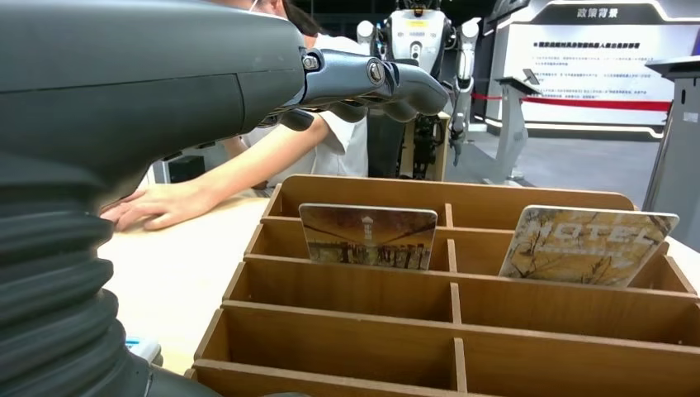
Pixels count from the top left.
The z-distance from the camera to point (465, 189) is 221 mm.
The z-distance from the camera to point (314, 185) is 232 mm.
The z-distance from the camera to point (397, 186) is 226 mm.
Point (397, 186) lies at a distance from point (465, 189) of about 42 mm.
